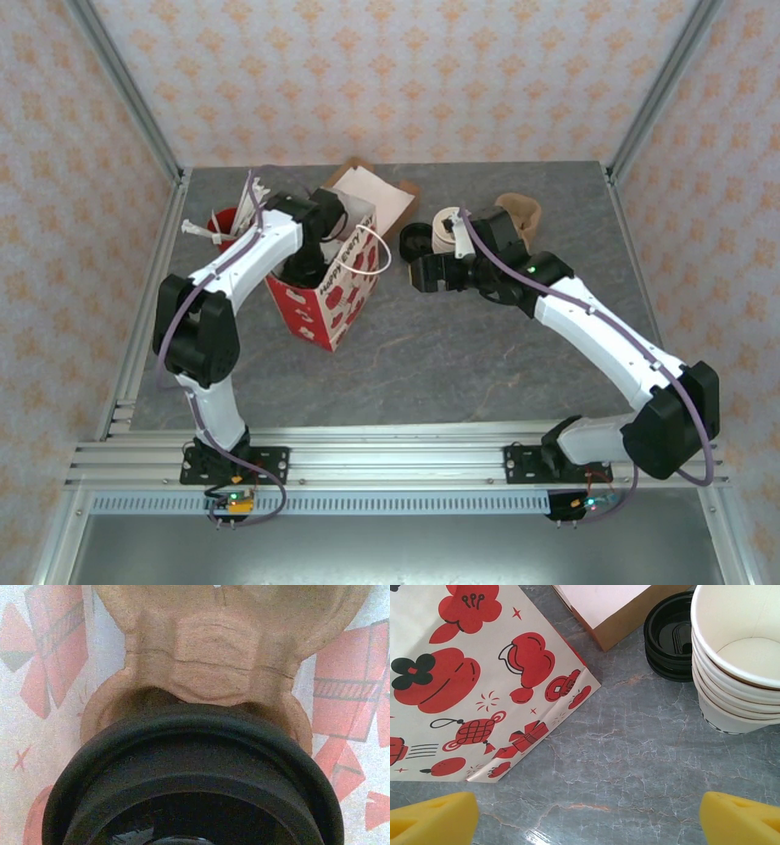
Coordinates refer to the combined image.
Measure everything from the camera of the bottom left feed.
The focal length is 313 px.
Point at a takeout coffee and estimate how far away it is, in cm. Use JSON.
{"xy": [196, 838], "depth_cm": 7.6}
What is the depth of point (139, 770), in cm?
7.4
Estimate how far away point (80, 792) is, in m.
0.089
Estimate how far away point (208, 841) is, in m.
0.077
